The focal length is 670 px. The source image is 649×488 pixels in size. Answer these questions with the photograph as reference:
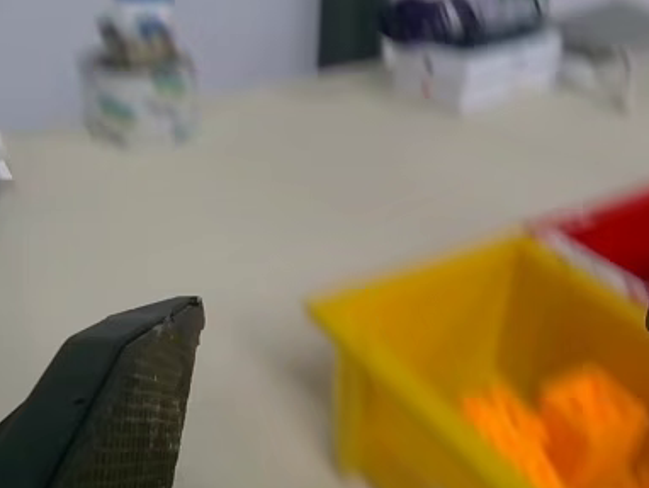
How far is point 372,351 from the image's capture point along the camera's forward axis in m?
0.238

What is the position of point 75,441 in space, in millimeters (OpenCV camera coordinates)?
(-23, 18, 63)

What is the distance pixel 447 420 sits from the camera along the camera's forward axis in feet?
0.686

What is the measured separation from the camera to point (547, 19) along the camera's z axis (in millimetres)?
761

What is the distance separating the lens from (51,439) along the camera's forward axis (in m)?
0.063

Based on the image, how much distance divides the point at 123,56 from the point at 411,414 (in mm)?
426

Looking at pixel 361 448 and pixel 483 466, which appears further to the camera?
pixel 361 448

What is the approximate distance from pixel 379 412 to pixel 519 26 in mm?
583

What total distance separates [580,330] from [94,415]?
25.9 cm

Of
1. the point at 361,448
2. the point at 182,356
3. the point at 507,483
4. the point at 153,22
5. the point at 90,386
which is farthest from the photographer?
the point at 153,22

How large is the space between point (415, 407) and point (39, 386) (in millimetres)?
160

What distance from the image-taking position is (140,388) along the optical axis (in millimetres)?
78

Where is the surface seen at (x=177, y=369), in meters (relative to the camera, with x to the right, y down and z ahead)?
(-0.020, 0.017, 0.093)

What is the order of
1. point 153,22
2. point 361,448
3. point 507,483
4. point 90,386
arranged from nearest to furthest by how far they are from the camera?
point 90,386, point 507,483, point 361,448, point 153,22

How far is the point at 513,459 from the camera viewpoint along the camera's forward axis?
24.7 centimetres

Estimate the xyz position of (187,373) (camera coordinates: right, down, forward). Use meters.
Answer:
(-0.020, 0.019, 0.098)

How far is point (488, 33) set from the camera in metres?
0.681

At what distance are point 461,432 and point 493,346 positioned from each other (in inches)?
5.04

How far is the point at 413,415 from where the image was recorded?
0.217 m

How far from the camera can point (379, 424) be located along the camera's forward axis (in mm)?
253

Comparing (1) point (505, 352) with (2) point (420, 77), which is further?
(2) point (420, 77)

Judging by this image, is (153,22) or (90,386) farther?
(153,22)
